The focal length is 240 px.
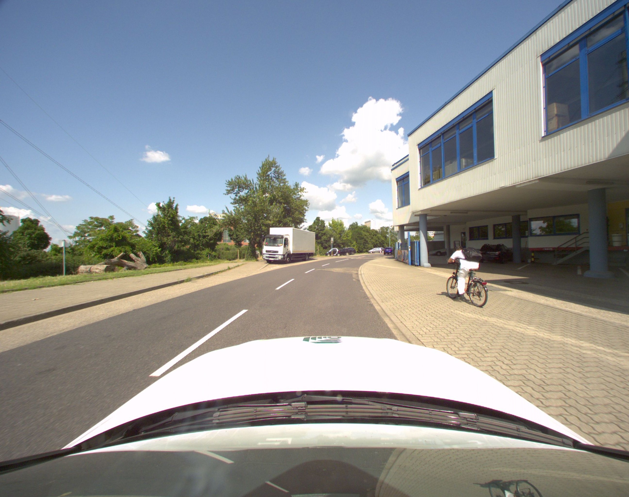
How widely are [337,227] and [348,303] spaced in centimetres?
6156

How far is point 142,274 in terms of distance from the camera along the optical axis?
12.4 meters

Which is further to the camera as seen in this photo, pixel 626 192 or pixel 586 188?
pixel 626 192

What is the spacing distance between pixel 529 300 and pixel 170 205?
36.8 m

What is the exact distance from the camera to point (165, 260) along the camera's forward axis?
31821mm

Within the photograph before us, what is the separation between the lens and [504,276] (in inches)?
479

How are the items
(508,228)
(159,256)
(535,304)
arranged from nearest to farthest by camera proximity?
(535,304)
(508,228)
(159,256)

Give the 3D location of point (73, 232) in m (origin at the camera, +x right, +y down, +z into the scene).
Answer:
(-46.77, -2.69, 44.89)

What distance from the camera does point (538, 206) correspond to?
17.4 metres

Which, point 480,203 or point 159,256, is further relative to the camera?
point 159,256

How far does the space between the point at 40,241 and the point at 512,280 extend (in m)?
55.1

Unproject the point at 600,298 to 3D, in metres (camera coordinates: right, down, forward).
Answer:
(8.12, 1.47, 6.79)

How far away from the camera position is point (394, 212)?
26.9 metres

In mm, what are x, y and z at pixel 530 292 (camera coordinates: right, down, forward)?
(6894, 1456, 7675)

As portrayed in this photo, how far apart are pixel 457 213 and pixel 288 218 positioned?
18.5 metres

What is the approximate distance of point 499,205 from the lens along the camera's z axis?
16.6 metres

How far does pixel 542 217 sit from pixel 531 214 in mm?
734

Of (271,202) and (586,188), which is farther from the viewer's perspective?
(271,202)

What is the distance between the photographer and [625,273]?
483 inches

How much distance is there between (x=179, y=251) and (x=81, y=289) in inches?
1142

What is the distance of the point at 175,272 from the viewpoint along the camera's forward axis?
13599 mm

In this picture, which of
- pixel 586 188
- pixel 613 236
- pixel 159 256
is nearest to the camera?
pixel 586 188

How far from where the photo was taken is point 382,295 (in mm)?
7805
